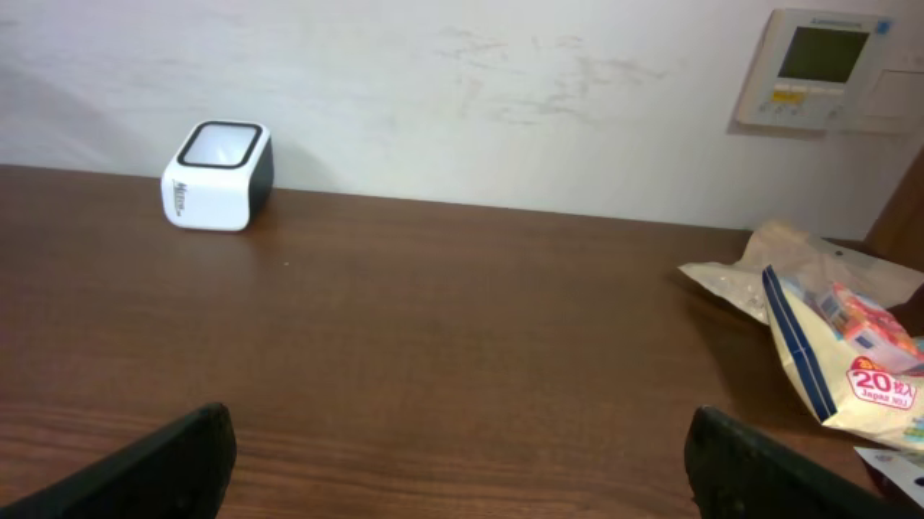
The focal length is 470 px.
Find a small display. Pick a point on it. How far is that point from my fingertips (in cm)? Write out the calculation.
Where the fingertips would meet: at (456, 429), depth ≈ 9.5 cm
Small display: at (823, 55), depth ≈ 50.8 cm
Forward = object depth - fingertip depth = 50.8 - 9.5 = 41.3 cm
Right of the fingertips ≈ 40.1 cm
Down from the fingertips ≈ -25.7 cm
Straight-line distance = sqrt(forward^2 + right^2 + down^2) = sqrt(41.3^2 + 40.1^2 + (-25.7)^2) = 63.0 cm
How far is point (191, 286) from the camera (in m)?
0.417
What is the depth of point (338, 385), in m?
0.331
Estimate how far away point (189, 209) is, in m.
0.496
